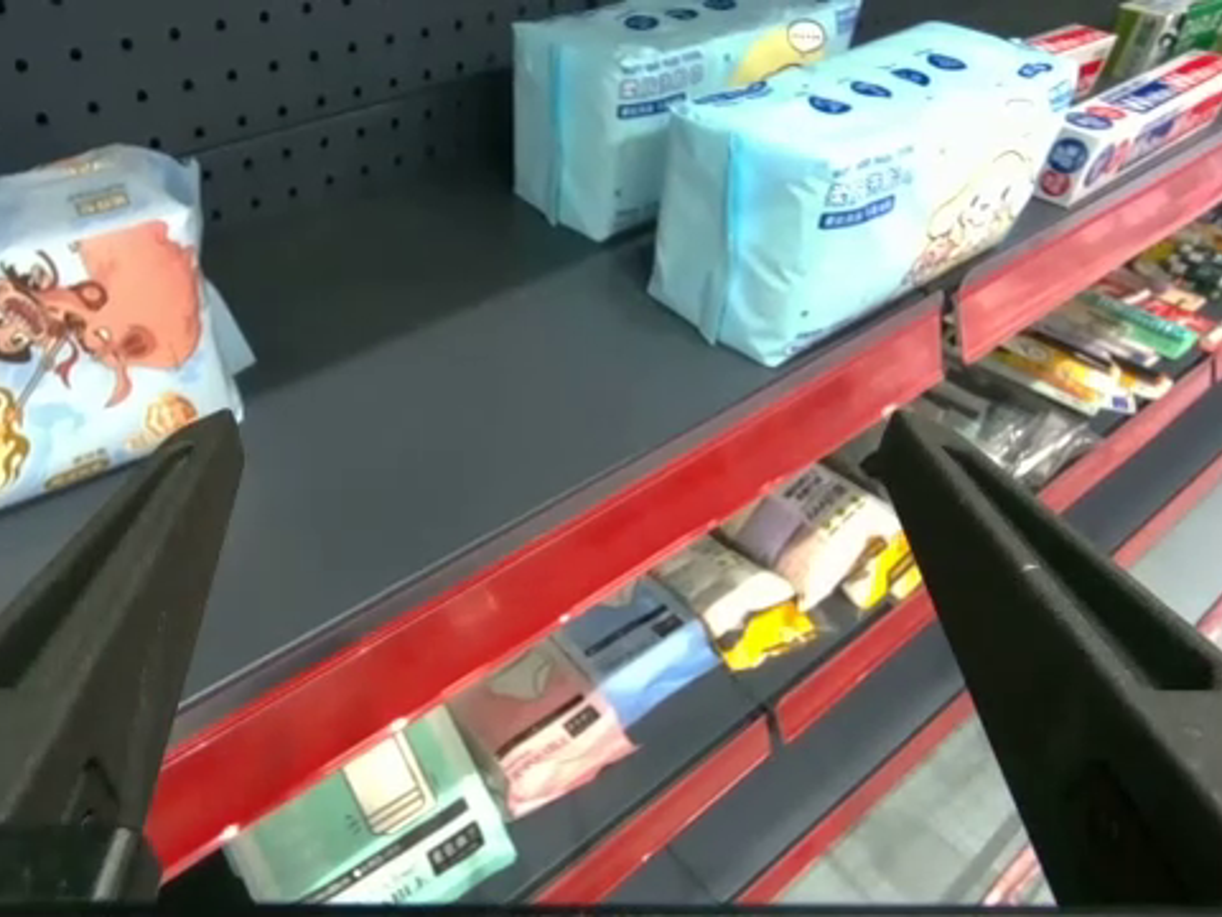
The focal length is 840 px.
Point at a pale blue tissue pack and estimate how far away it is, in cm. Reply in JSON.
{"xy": [851, 166], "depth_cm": 34.2}
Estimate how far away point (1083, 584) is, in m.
0.095
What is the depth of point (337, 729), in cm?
29.9
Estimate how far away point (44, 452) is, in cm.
32.8
